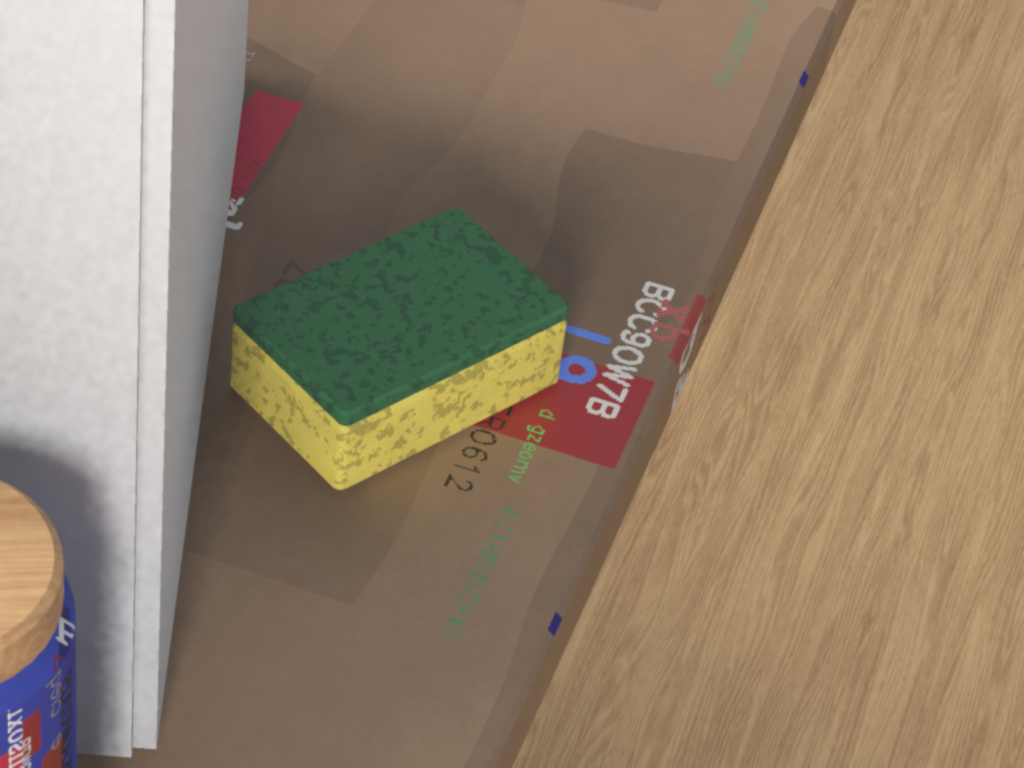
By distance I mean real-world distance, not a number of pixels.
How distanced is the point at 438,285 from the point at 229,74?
9.1 cm

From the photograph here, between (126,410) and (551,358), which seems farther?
(551,358)

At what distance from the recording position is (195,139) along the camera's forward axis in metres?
0.744

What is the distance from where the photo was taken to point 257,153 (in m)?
0.986

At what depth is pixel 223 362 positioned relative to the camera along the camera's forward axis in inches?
35.85

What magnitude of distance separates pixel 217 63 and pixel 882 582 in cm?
139.6

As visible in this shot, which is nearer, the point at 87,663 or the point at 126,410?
the point at 126,410

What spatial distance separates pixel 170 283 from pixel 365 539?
7.43 inches

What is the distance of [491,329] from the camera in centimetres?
88.4

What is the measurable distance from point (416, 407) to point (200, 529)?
74mm

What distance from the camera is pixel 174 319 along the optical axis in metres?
0.718

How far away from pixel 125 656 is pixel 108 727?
3.0 centimetres

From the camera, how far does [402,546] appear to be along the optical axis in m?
0.862

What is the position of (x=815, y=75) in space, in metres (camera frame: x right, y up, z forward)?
(0.111, 0.113, 1.071)

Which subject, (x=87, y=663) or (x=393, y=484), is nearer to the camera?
(x=87, y=663)

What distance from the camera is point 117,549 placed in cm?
73.8

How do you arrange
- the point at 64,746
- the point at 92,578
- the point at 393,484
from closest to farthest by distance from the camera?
the point at 64,746, the point at 92,578, the point at 393,484

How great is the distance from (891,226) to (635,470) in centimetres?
157.1

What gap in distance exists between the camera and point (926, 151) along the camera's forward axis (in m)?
2.527

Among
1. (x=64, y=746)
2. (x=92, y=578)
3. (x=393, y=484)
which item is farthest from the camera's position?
(x=393, y=484)

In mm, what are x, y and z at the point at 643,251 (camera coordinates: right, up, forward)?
(44, 44, 969)

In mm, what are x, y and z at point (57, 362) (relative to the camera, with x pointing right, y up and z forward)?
(-108, 5, 694)

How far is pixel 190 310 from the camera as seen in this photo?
0.787 m
